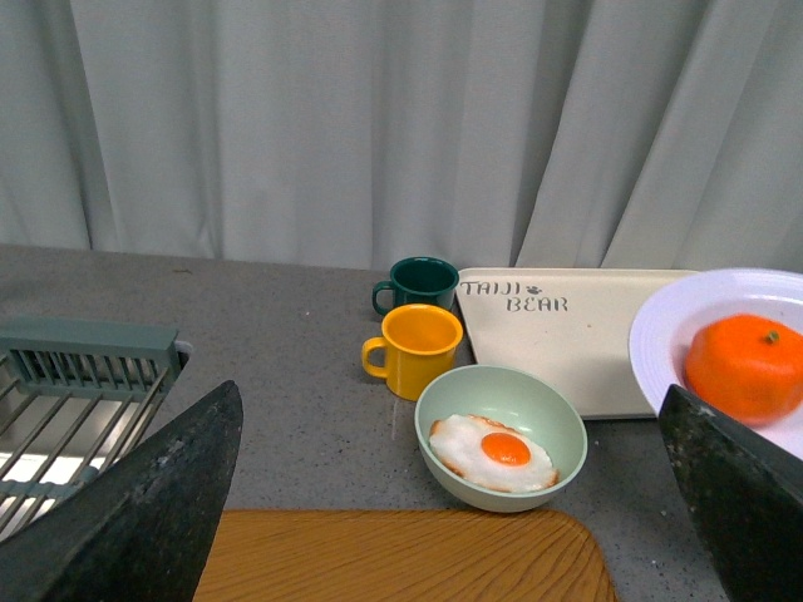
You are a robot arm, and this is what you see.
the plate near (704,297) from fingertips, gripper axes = right 9.2 inches, down 4.9 inches and forward 10.6 inches
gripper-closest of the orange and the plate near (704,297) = the orange
